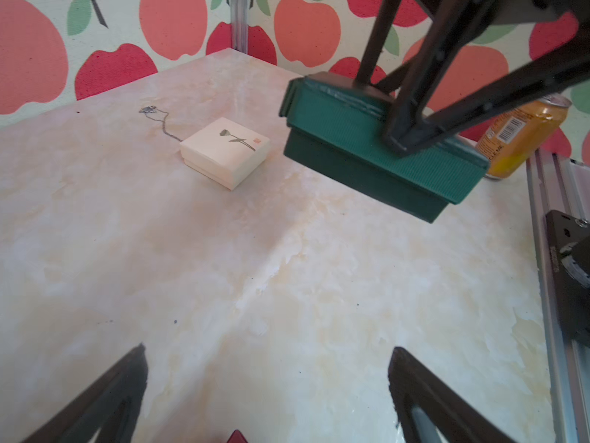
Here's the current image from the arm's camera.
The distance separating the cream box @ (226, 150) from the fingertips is 27.4 centimeters.
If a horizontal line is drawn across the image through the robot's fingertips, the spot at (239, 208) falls above it.
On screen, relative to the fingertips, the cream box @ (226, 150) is higher.
